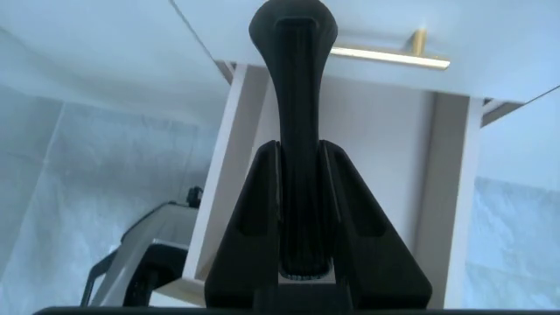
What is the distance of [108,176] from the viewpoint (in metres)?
0.995

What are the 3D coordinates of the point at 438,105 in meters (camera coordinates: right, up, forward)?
(0.265, 0.086, 0.469)

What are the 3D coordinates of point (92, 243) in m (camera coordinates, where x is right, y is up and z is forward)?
(-0.637, -0.296, 0.976)

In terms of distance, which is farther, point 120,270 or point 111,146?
point 111,146

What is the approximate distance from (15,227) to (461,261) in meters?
1.321

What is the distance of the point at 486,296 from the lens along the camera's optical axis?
743 millimetres

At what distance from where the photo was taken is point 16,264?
100.7 centimetres

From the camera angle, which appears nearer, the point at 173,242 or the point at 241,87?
the point at 241,87

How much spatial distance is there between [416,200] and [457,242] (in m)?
0.125

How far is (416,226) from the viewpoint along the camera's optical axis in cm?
47.2

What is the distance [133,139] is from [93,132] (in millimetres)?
168

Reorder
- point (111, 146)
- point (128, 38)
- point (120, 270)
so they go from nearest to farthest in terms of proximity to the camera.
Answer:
point (128, 38) → point (120, 270) → point (111, 146)

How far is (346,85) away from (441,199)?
24.8cm

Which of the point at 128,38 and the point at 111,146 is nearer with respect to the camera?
the point at 128,38

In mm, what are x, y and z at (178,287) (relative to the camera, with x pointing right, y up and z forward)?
(-136, -178, 391)

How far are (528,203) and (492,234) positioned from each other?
129 millimetres

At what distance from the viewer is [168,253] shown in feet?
2.323

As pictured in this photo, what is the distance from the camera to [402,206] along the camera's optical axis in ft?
1.582

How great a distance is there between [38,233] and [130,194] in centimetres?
38.3

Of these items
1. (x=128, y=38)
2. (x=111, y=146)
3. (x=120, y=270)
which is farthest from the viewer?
(x=111, y=146)

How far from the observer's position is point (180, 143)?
947 millimetres

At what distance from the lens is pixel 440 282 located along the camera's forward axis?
362 millimetres

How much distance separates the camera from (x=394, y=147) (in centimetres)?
49.5
